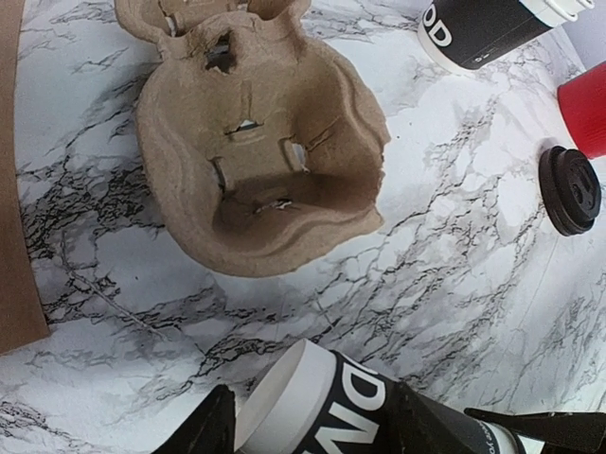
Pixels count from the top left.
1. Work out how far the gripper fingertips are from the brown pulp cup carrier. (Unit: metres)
0.121 m.
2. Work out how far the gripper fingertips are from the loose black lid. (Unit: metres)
0.278 m.
